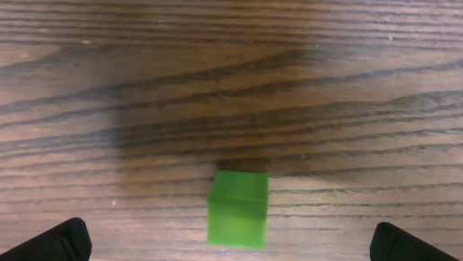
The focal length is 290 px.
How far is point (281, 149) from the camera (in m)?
0.14
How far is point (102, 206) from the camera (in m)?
0.16
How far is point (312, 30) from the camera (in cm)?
12.4
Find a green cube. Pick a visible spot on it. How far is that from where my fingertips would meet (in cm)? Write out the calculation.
Where the fingertips would meet: pixel (229, 236), depth ≈ 9.9 cm
Green cube: pixel (237, 209), depth ≈ 12.3 cm
Ahead = object depth - fingertip depth = 12.3 - 9.9 = 2.4 cm
Right of the fingertips ≈ 0.3 cm
Down from the fingertips ≈ -0.4 cm
Total distance = sqrt(ahead^2 + right^2 + down^2) = sqrt(2.4^2 + 0.3^2 + (-0.4)^2) = 2.5 cm
